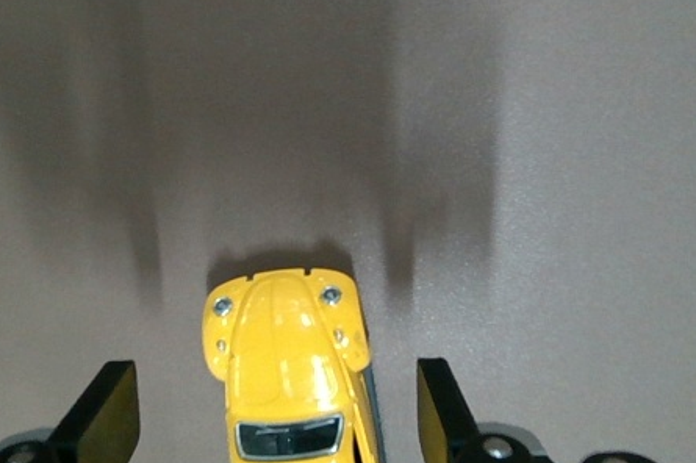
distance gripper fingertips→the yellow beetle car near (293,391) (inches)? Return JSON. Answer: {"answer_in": 0.5}
